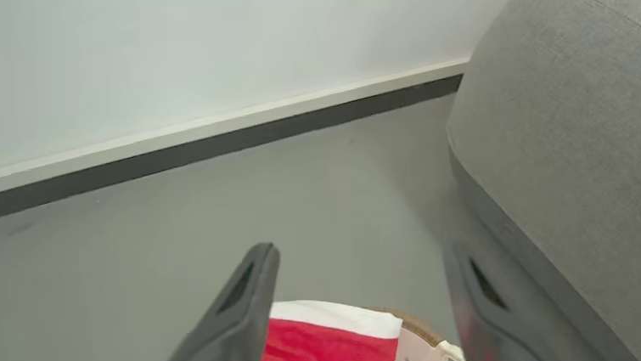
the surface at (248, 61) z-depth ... 58 cm
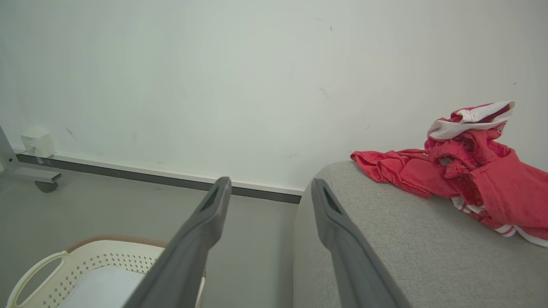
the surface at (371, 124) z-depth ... 65 cm
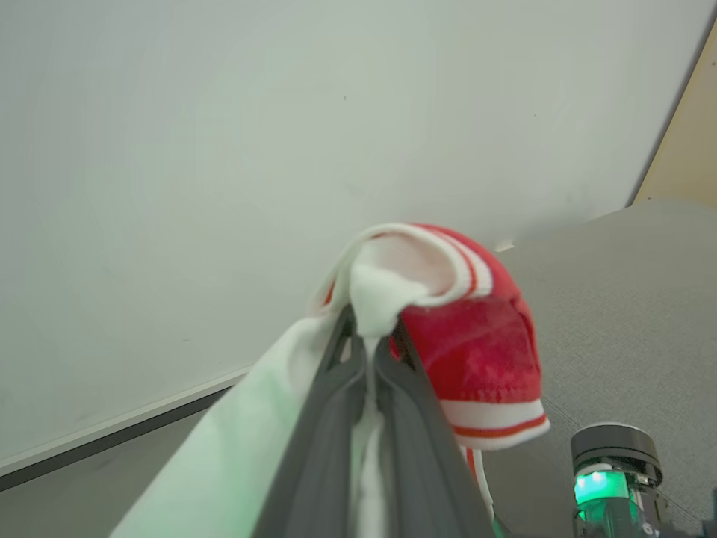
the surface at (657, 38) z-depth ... 106 cm
